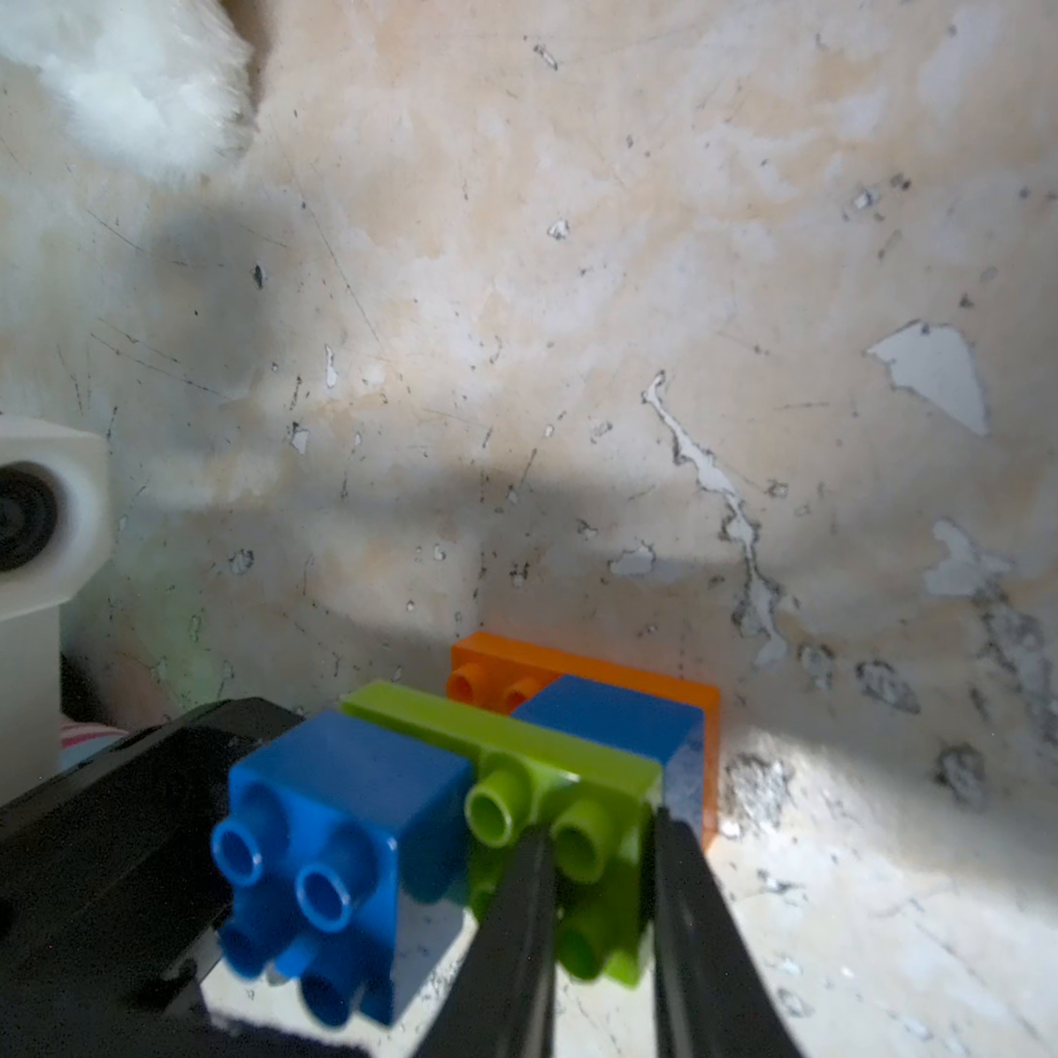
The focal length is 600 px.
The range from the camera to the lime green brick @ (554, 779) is 3.4 inches.
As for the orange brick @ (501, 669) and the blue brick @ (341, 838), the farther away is the orange brick.
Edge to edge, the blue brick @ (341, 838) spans 1.4 inches.
